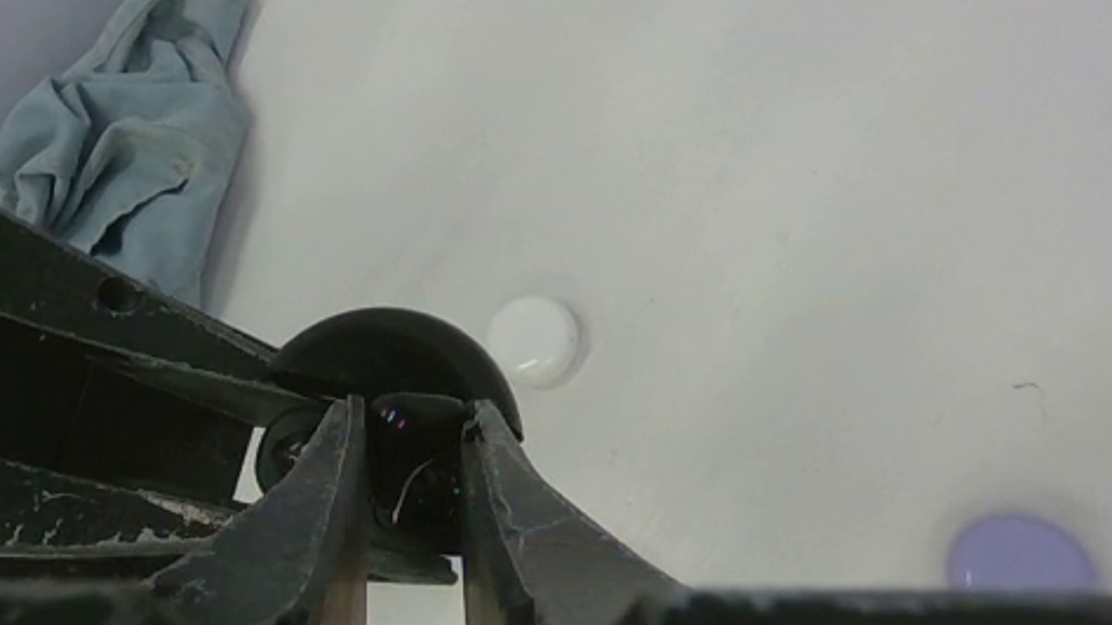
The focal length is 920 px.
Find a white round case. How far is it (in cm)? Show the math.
Position in the image: (534, 339)
Opposite edges: (510, 299), (565, 379)
Size in the image = √((565 - 510)² + (379 - 299)²) = 97 px
True size ≈ 5.1 cm
Distance = focal length × true size / size in the image = 920 × 5.1 / 97 = 48.4 cm
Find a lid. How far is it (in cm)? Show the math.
Position in the image: (396, 355)
Opposite edges: (298, 336), (507, 382)
Size in the image = √((507 - 298)² + (382 - 336)²) = 214 px
True size ≈ 3.8 cm
Distance = focal length × true size / size in the image = 920 × 3.8 / 214 = 16.3 cm
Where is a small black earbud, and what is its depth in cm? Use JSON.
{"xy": [426, 454], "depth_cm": 14.4}
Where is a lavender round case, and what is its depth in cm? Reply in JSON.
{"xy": [1021, 553], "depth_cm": 34.6}
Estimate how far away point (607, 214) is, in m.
0.500
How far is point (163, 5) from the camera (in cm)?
67.2
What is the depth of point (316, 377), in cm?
16.3
